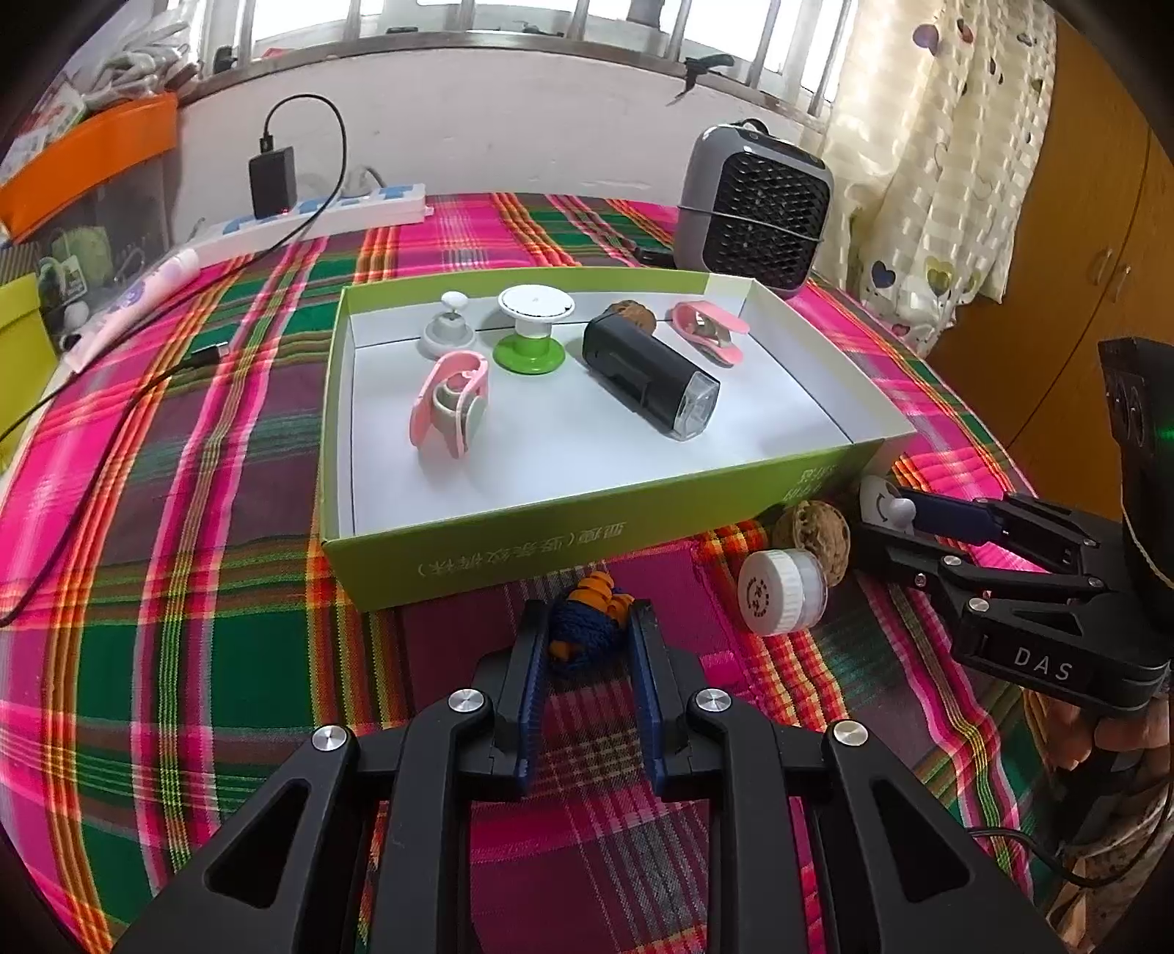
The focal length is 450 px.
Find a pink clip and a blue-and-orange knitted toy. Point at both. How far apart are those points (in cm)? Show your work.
Pink clip: at (706, 326), depth ≈ 22.8 cm
Blue-and-orange knitted toy: at (588, 621), depth ≈ 11.5 cm
Gap across the image ≈ 14.2 cm
Depth gap = 22.8 − 11.5 = 11.3 cm
Straight-line distance = √(gap across the image² + depth gap²) = √(14.2² + 11.3²) = 18.1 cm
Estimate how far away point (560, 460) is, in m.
0.168
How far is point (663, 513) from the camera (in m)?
0.133
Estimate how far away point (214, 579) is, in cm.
11.2
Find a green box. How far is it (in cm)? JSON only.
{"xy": [564, 478], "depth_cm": 16.2}
